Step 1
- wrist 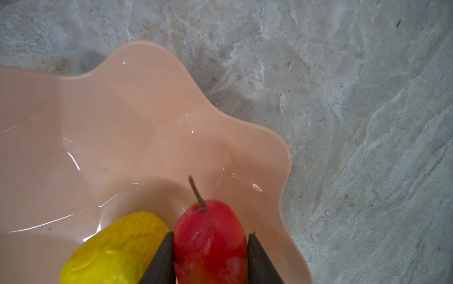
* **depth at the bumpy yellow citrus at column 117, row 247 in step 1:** 9.2 cm
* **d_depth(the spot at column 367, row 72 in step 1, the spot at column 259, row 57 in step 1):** 2.6 cm
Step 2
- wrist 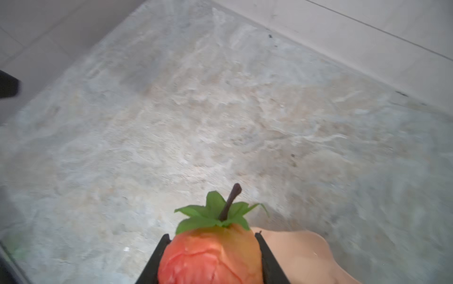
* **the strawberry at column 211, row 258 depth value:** 6.1 cm
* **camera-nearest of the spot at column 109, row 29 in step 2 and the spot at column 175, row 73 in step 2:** the spot at column 175, row 73 in step 2
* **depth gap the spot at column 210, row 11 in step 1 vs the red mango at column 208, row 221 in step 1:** 8.2 cm
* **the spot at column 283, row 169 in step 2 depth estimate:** 31.6 cm
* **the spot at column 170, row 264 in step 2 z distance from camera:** 6.4 cm
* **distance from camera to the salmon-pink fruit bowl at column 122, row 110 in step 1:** 11.6 cm
